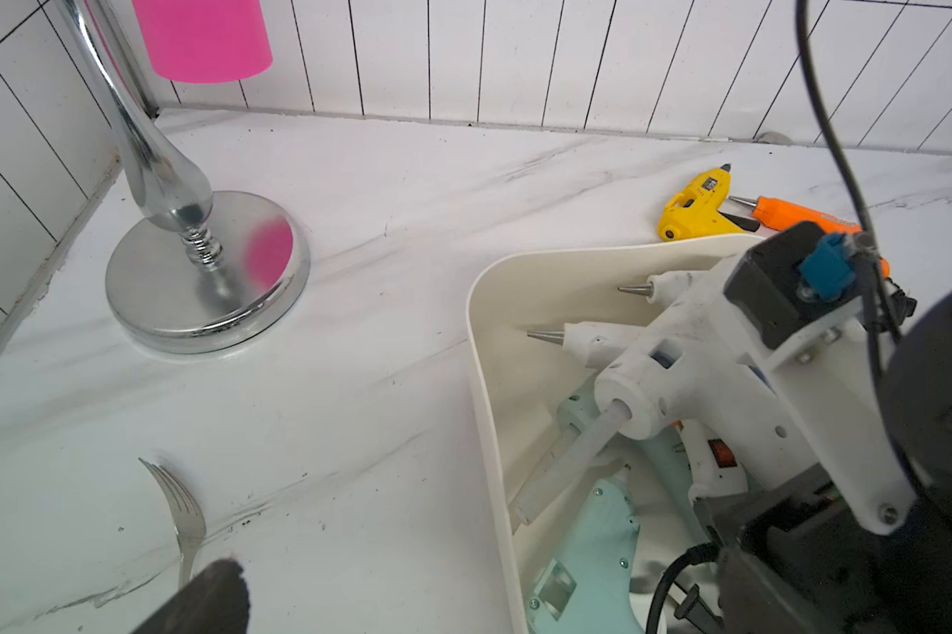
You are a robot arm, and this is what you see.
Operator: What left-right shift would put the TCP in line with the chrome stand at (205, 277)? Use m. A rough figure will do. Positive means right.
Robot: -0.20
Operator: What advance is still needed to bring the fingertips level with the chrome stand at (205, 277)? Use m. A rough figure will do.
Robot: 0.27
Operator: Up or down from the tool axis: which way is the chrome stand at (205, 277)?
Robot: down
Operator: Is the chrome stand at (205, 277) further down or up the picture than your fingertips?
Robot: up
